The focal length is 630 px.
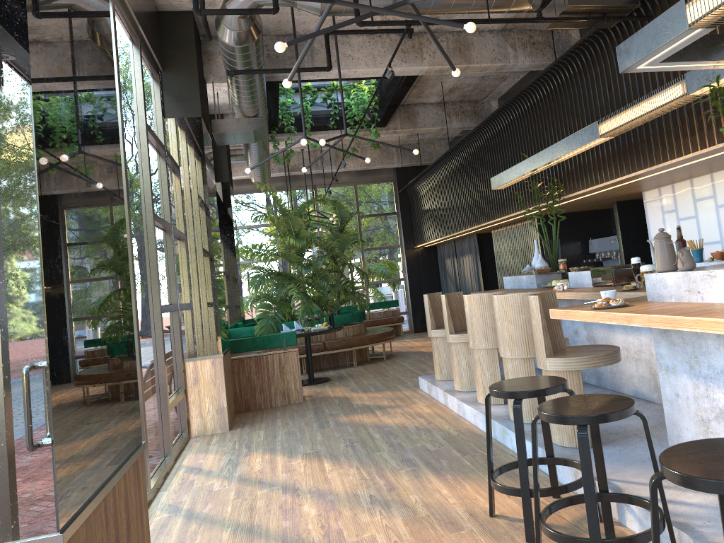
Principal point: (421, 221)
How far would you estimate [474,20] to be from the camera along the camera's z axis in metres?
5.01

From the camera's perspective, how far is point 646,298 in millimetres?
3661

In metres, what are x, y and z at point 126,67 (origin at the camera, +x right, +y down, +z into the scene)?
(-2.47, -1.28, 5.24)

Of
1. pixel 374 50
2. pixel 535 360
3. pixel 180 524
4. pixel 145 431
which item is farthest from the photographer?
pixel 374 50

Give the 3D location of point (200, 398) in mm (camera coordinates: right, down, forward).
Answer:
(-2233, 1788, 6337)

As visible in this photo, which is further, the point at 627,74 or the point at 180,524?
the point at 627,74

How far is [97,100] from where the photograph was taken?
7.96 ft

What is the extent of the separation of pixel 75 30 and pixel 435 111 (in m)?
9.49

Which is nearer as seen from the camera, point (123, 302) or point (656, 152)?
point (123, 302)

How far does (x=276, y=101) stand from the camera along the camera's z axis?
8.97 m

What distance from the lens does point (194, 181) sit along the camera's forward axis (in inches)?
258

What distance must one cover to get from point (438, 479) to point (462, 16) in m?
5.59

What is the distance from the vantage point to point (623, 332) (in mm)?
5241

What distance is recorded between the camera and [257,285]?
1042cm

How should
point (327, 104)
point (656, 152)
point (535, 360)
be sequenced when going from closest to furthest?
1. point (656, 152)
2. point (535, 360)
3. point (327, 104)

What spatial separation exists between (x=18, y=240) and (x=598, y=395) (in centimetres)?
234

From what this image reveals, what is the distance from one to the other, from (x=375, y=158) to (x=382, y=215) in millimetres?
1540

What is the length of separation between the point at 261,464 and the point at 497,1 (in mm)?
4254

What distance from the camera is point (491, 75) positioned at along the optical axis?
1025 cm

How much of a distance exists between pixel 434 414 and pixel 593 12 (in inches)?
154

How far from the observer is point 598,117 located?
6.50 metres

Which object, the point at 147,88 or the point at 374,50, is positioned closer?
the point at 147,88

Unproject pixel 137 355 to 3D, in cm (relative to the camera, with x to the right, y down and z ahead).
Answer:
(-200, 95, 442)
